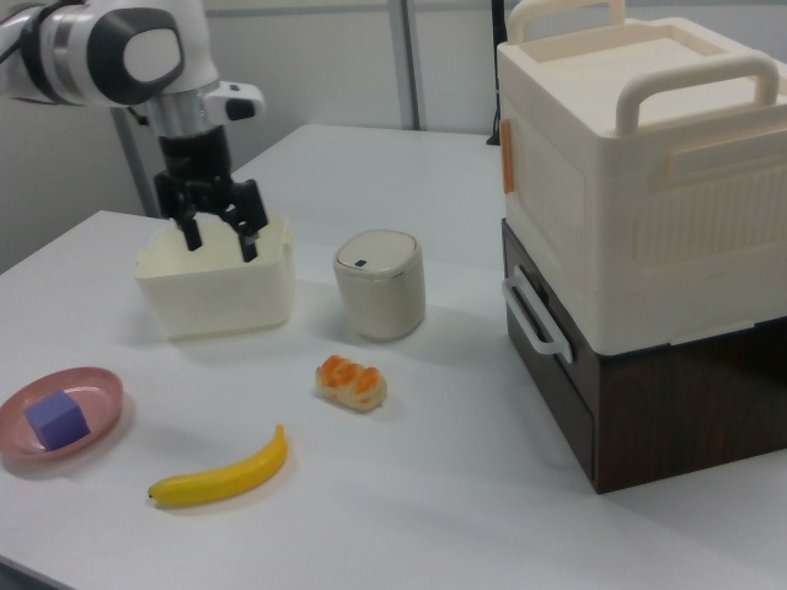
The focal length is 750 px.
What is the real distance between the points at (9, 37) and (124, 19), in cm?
12.4
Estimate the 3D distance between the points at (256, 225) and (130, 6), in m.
0.271
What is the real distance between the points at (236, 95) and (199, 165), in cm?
9.0
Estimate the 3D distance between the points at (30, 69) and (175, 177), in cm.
18.8
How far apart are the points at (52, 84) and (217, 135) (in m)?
0.181
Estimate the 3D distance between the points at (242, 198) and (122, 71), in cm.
20.3
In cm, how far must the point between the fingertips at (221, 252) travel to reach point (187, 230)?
5.2
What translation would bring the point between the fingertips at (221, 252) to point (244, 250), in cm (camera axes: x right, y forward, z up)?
3.6, -4.0, 0.1
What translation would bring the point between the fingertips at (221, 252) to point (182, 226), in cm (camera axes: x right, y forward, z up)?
-4.9, -0.4, 3.2
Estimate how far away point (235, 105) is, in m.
0.834
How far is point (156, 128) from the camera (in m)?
0.828
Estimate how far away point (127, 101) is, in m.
0.734
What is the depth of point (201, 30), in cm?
79.7
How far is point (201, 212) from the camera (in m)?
0.918
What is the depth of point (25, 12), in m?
0.747
